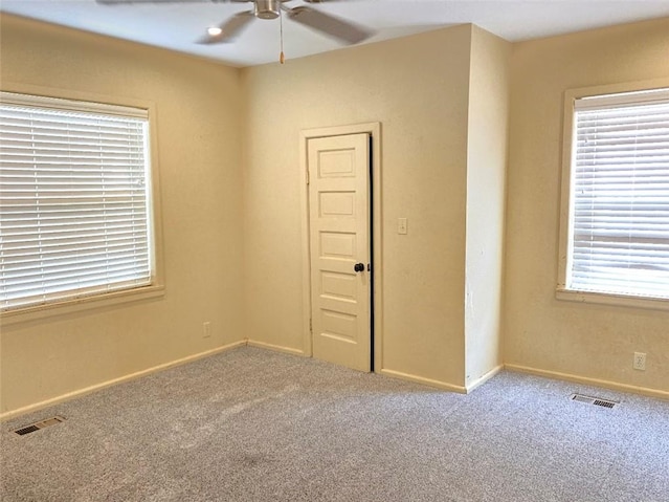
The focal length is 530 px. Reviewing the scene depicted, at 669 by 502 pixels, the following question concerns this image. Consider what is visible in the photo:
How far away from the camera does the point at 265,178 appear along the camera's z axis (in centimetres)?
471

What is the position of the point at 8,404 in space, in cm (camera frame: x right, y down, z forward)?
(-210, 98, 340)

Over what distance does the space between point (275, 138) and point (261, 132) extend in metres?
0.18

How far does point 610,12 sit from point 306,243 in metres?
2.70

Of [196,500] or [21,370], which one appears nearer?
[196,500]

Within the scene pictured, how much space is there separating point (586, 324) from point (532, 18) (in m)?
2.17

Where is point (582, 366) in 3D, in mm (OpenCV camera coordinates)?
(1842, 855, 3916)

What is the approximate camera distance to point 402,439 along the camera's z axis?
3054 mm

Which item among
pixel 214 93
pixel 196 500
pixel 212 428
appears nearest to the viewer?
pixel 196 500

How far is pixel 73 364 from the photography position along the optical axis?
371 cm

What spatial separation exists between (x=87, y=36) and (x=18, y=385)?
2390 mm

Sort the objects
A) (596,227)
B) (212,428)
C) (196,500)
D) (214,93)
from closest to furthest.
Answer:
(196,500)
(212,428)
(596,227)
(214,93)

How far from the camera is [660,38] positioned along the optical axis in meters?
3.44

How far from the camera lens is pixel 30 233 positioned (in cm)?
346

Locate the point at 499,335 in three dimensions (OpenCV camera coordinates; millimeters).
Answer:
(1314, 673, 4190)

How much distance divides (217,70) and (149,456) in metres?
3.15

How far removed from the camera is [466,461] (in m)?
2.80

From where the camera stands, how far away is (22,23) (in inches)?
131

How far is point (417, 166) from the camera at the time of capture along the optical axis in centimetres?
379

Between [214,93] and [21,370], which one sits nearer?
[21,370]

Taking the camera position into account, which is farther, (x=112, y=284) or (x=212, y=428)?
(x=112, y=284)

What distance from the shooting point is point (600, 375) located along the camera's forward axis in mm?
3848

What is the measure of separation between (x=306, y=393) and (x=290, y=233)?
1453 mm
